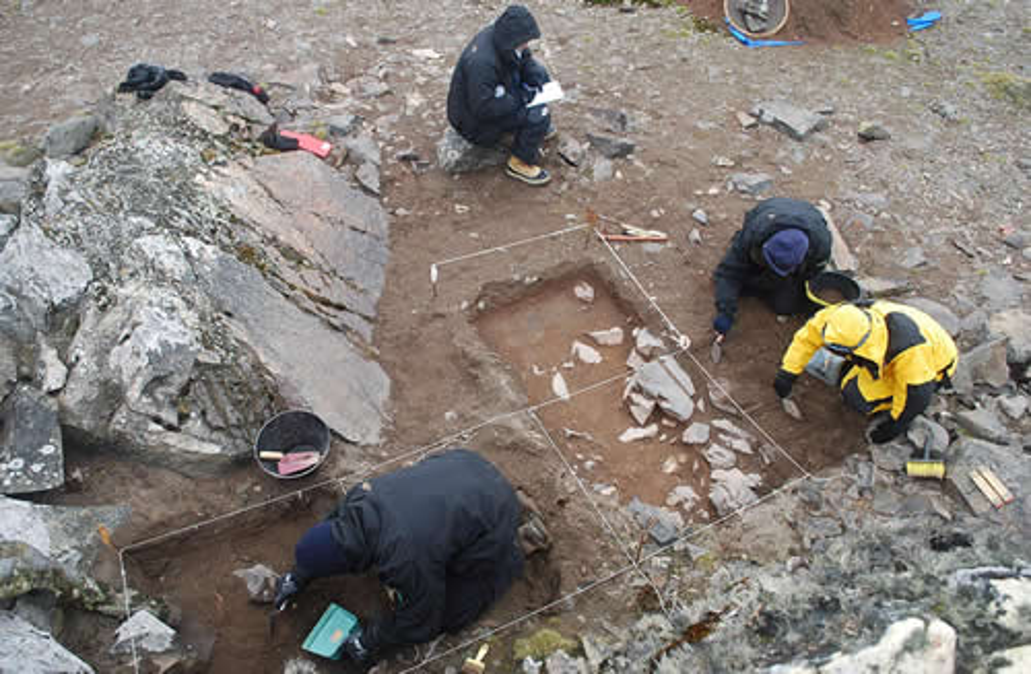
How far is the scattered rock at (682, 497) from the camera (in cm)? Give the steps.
Endpoints: (666, 498), (700, 498)
Actual size: about 26.7 cm
Apparent size = 700 - 666 = 34 px
Focal length: about 670 px
Distance = focal length * actual size / apparent size = 670 * 26.7 / 34 = 526.1 cm
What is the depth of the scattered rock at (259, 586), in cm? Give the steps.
Endpoints: (233, 575), (280, 575)
Actual size: about 32.0 cm
Apparent size = 280 - 233 = 47 px
Distance = focal length * actual size / apparent size = 670 * 32.0 / 47 = 456.2 cm
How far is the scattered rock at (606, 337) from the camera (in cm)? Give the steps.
Endpoints: (588, 336), (623, 330)
Actual size: about 34.1 cm
Apparent size = sqrt((623 - 588)^2 + (336 - 330)^2) = 36 px
Distance = focal length * actual size / apparent size = 670 * 34.1 / 36 = 634.6 cm
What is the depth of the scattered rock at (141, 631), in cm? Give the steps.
Endpoints: (114, 632), (176, 632)
Actual size: about 36.6 cm
Apparent size = 176 - 114 = 62 px
Distance = focal length * actual size / apparent size = 670 * 36.6 / 62 = 395.5 cm
